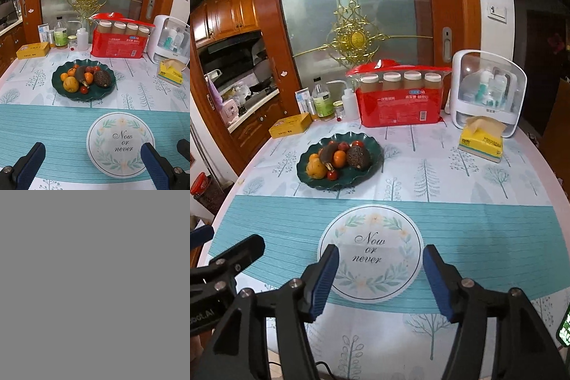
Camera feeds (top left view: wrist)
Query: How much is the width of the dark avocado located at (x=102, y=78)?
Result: ~6.0 centimetres
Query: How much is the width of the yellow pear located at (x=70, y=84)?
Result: ~5.3 centimetres
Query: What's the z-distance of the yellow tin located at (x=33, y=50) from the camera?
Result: ~54.9 centimetres
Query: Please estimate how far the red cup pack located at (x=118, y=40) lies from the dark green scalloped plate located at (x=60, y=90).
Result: ~35.4 centimetres
